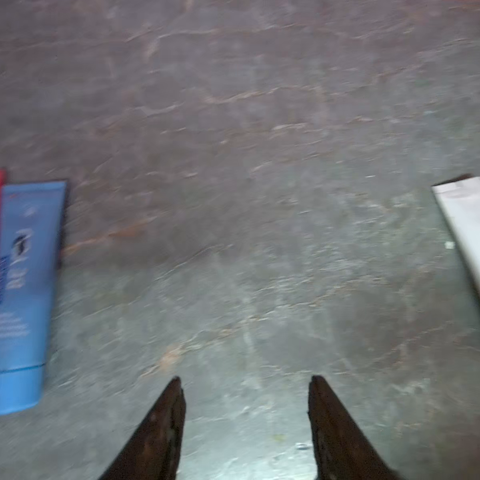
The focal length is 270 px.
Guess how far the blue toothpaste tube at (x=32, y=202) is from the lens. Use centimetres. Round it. approximately 21 cm
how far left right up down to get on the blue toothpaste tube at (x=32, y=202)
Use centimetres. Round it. left by 16 cm, then up by 2 cm
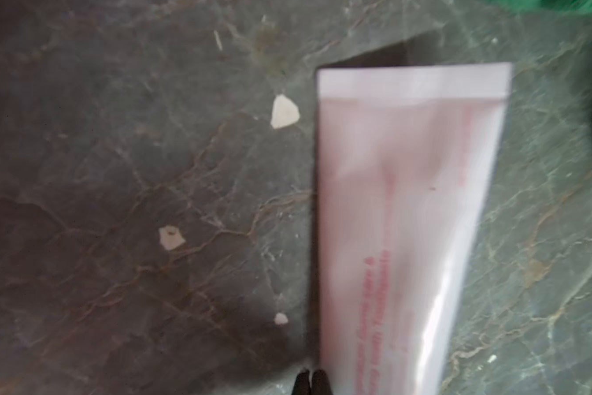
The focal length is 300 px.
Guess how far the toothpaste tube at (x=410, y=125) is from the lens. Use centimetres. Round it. approximately 8 cm
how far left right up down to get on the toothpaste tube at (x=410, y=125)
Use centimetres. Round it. right by 3 cm, then up by 7 cm
